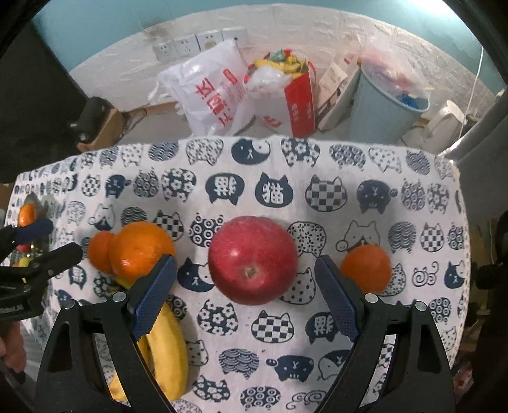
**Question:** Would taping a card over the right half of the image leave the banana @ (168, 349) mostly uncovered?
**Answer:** Yes

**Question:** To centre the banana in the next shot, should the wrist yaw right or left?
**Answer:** Left

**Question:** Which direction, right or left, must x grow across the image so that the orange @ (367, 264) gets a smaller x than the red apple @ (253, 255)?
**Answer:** Left

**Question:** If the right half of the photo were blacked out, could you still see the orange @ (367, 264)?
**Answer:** No

